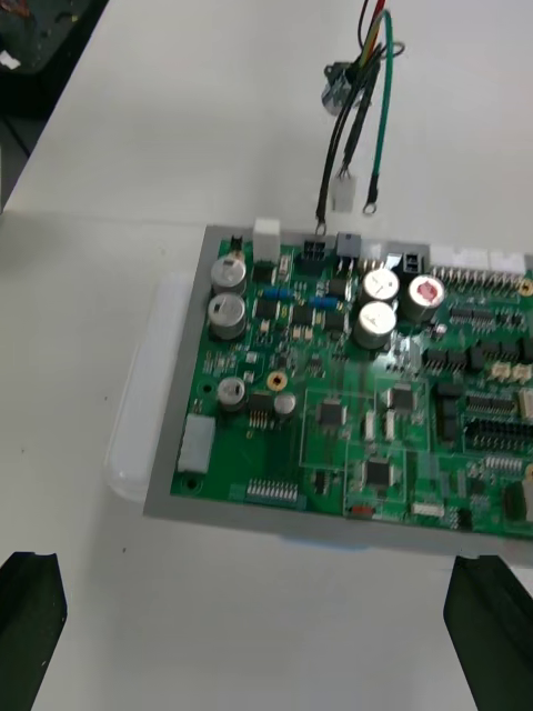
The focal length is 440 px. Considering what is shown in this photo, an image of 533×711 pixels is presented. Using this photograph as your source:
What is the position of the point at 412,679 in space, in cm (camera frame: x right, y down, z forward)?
(10.0, 21.2, 28.3)

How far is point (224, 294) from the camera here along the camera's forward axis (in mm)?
217

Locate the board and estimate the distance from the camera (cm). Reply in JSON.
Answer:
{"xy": [368, 389], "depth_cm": 21.1}

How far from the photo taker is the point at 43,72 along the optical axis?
1.48 metres

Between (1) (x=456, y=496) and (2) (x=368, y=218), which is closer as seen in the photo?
(1) (x=456, y=496)

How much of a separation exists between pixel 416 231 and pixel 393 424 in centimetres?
28.9

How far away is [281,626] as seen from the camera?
298 millimetres

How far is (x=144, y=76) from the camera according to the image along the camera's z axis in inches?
21.48

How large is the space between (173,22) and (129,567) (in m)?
0.68

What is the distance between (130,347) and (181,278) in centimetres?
12.9

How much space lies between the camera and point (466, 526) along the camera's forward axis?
0.605 ft

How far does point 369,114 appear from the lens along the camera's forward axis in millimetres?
506

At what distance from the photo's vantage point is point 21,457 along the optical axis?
339 millimetres

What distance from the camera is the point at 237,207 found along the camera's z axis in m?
0.45

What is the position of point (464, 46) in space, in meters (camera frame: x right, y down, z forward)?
(0.265, -0.404, 0.561)

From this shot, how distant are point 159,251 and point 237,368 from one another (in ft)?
0.81

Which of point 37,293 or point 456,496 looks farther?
point 37,293

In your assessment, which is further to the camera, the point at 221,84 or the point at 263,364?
the point at 221,84
